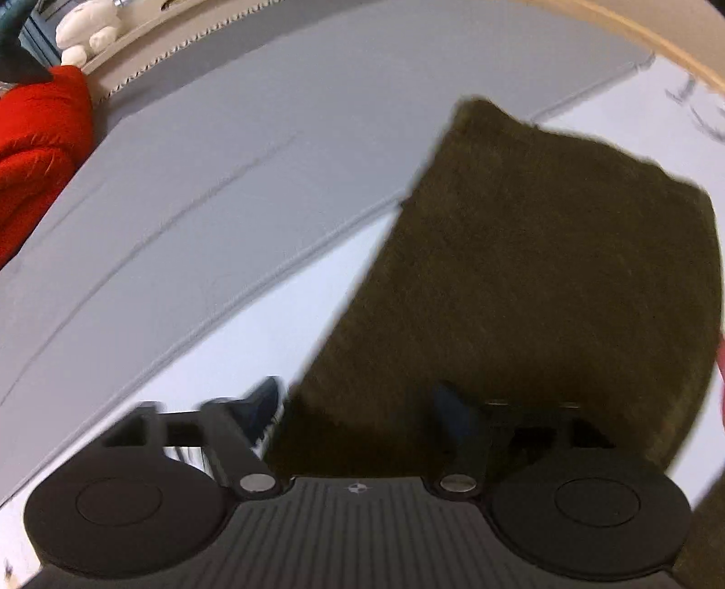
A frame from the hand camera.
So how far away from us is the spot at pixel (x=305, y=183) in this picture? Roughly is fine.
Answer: Roughly 0.24 m
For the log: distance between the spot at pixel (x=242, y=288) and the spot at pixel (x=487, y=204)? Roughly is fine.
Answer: Roughly 0.16 m
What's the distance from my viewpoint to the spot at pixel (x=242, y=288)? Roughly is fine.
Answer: Roughly 0.21 m
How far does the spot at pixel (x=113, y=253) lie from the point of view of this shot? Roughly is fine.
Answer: Roughly 0.26 m
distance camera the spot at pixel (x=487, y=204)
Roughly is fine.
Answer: Roughly 0.19 m
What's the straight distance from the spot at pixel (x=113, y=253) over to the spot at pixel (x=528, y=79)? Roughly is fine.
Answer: Roughly 0.45 m
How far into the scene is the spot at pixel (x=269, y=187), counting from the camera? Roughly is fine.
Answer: Roughly 0.25 m
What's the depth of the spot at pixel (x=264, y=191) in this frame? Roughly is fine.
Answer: Roughly 0.25 m
